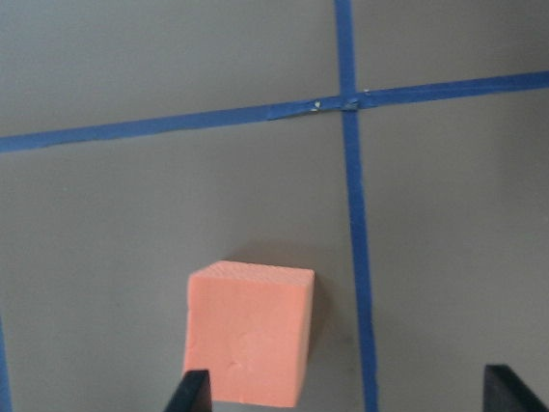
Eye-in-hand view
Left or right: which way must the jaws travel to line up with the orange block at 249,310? left
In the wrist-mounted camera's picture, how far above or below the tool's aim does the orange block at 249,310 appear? up 7 mm
